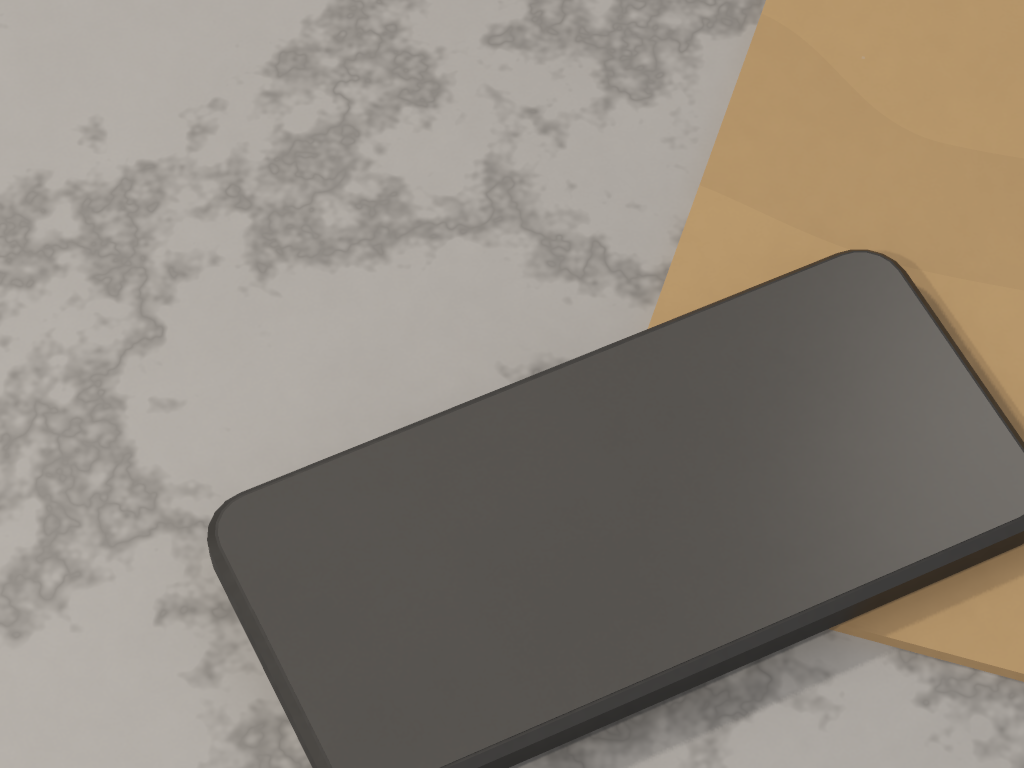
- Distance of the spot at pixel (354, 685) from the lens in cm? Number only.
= 52.1
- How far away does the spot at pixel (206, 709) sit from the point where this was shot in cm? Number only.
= 53.1
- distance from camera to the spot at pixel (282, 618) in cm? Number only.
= 52.9
